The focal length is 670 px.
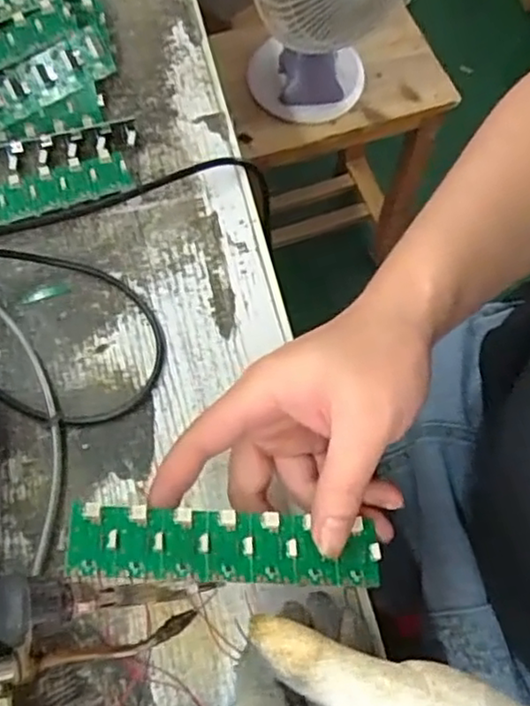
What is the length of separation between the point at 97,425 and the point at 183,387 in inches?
2.09

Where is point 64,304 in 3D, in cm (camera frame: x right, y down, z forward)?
(-12.4, -2.9, 40.0)

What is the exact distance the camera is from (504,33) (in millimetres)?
1433

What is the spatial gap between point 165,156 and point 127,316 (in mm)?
120

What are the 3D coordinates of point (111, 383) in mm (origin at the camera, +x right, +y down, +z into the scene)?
(-90, 18, 380)

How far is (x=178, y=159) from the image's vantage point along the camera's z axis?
1.461 feet

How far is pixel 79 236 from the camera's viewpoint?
41.9 centimetres

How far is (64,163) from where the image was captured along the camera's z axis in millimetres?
446

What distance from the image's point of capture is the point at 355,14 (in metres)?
0.724

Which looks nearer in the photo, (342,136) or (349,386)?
(349,386)

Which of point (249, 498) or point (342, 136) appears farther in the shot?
point (342, 136)

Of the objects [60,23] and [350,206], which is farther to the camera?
[350,206]

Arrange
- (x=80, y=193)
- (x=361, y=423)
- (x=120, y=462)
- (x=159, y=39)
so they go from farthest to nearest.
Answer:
(x=159, y=39) > (x=80, y=193) > (x=120, y=462) > (x=361, y=423)

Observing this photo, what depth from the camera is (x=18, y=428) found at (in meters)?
0.366

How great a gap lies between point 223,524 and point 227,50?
795 mm

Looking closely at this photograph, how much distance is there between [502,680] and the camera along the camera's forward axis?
1.349 feet

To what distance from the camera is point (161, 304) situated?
401 mm

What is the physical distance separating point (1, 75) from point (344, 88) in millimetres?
561

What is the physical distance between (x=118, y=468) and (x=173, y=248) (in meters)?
0.144

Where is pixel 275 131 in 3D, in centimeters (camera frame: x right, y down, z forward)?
(1.0, -27.4, 84.4)

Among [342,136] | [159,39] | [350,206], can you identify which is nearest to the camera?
[159,39]

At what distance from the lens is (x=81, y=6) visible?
0.466m

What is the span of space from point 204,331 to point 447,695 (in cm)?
23.1
